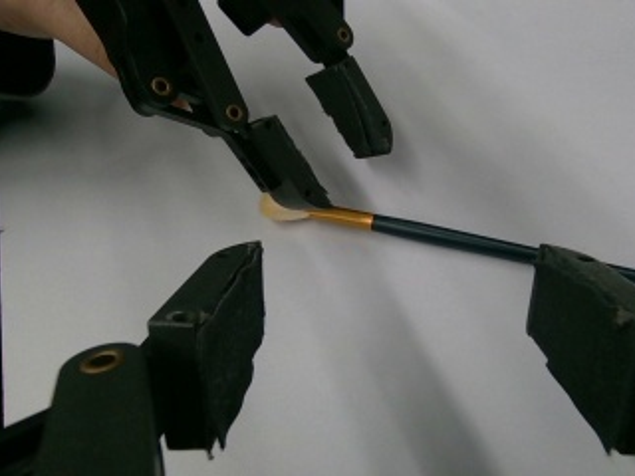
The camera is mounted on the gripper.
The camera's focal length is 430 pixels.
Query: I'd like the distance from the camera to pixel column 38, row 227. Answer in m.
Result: 0.241 m
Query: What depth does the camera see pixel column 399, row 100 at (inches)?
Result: 9.0 in
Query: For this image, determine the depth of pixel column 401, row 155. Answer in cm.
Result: 20.8 cm
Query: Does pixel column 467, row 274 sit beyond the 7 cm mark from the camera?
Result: yes
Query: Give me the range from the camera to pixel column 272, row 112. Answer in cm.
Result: 24.7 cm
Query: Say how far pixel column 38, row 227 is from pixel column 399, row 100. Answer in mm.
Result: 203 mm
